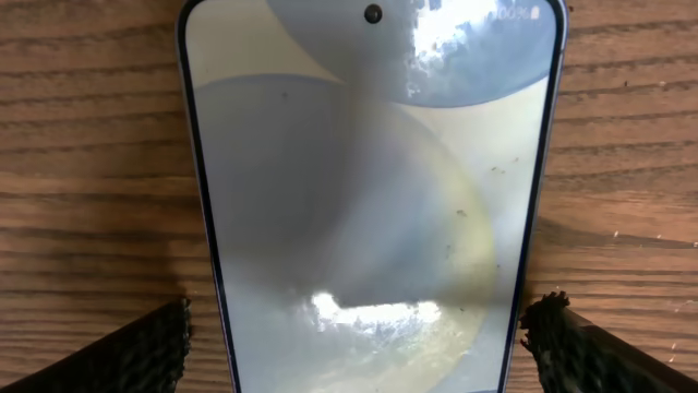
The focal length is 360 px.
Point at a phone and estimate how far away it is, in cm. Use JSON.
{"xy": [369, 107], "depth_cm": 7.4}
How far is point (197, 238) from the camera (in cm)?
8.9
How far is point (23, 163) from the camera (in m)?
0.08
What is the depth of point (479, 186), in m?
0.08
